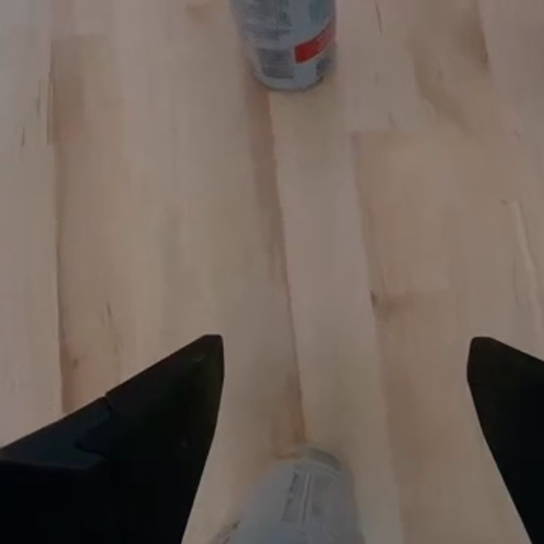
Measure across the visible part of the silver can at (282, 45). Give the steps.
Actual size ≈ 5.1 cm
Opposite edges: (244, 45), (334, 45)
Size in pixels = 334 - 244 = 90 px
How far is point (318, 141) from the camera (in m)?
0.30
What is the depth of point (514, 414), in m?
0.09
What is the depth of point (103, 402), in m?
0.07
